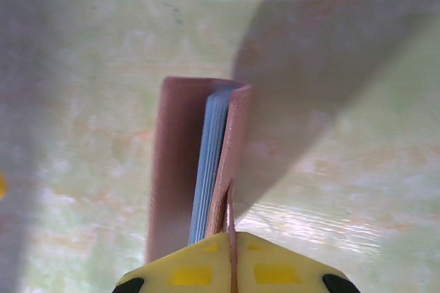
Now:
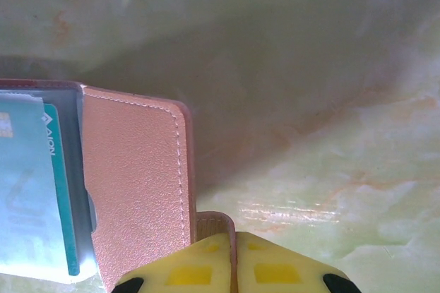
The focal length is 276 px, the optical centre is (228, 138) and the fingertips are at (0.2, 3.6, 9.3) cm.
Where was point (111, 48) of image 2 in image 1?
[291, 72]
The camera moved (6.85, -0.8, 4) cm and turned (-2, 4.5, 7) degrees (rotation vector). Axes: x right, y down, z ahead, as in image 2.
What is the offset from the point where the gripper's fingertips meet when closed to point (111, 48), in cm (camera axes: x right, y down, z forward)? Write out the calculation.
Same point in image 1: (291, 72)
Lens distortion: small
Without the rotation = (291, 72) rotated by (2, -4.5, -7) degrees = (260, 57)
Shift in x = 260 - 111 = 149 px
Pixels from centre = 260 - 228 = 32 px
Depth = (focal length × move right - pixels from centre × move ahead) / shift = (276 × 6.85 - 32 × 4) / 149 = (1890.6 - 128) / 149 = 1762.6 / 149 = 11.8 cm
Right of the camera = (x - centre x) × depth / focal length = (111 - 228) × 11.8 / 276 = -5.0 cm
Down from the camera = (y - centre y) × depth / focal length = (48 - 138) × 11.8 / 276 = -3.8 cm
From the fingertips = (right, down, depth) - fingertips = (-5.0, -3.8, 11.8) - (0.2, 3.6, 9.3) = (-5.2, -7.4, 2.5) cm
Is that point where the fingertips would close? no
